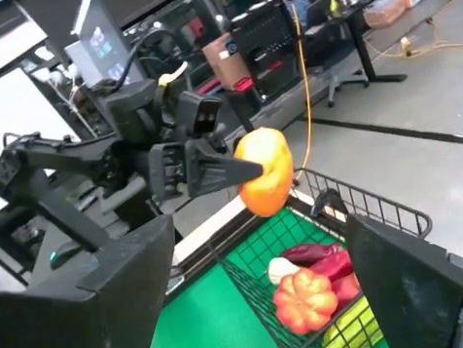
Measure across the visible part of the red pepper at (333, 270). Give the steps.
Physical span ≈ 3.8 cm
Edges: (327, 256), (337, 279)
Span in the image = √((337 − 327)² + (279 − 256)²) = 25 px
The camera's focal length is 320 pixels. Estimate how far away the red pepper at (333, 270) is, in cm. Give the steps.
Depth = focal length × physical span / span in the image = 320 × 3.8 / 25 = 48.6 cm
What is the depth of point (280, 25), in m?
2.466
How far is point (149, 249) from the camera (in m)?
0.081
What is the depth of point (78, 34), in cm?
125.6
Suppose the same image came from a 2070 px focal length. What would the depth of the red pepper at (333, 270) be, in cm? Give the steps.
Depth = focal length × physical span / span in the image = 2070 × 3.8 / 25 = 314.6 cm
